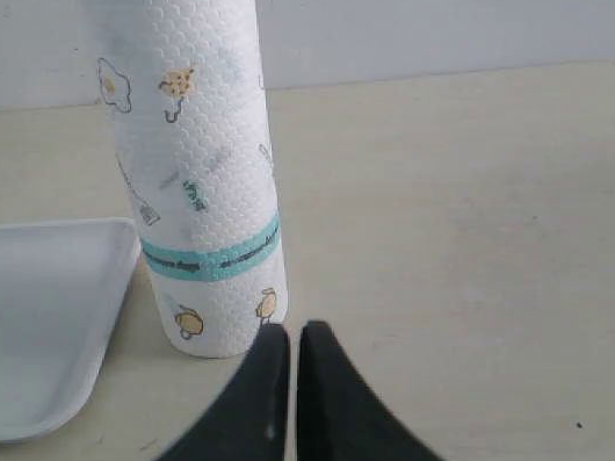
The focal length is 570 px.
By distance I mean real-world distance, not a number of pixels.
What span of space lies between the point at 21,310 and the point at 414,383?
26.7 centimetres

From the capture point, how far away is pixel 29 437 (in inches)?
12.15

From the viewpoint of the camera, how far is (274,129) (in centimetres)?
59.2

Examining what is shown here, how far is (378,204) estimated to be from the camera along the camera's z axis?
0.47 m

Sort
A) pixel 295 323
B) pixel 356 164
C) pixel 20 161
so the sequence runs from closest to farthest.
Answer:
pixel 295 323, pixel 356 164, pixel 20 161

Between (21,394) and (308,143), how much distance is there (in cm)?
33.3

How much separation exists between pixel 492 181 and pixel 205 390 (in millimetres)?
293

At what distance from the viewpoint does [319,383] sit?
0.09m

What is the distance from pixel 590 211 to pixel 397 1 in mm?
316

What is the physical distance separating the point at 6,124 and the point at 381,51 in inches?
17.18

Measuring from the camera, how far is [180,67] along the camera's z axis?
9.64 inches

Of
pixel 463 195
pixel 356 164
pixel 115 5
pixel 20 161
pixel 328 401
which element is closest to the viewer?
pixel 328 401

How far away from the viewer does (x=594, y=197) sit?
1.491 feet

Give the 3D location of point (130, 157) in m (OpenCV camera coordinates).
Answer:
(-0.086, -0.035, 0.275)

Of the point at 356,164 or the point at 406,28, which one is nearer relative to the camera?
the point at 356,164

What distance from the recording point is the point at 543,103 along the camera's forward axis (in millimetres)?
592

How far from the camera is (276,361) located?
99 millimetres

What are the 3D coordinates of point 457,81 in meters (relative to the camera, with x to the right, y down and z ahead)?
(0.172, -0.170, 0.653)

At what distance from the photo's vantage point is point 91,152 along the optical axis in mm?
578

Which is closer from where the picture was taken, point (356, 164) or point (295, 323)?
point (295, 323)

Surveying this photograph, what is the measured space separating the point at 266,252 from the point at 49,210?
0.872ft

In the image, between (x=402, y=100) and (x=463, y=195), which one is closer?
(x=463, y=195)

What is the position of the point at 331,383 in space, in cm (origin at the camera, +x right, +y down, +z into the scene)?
(0.4, 2.4, 9.1)
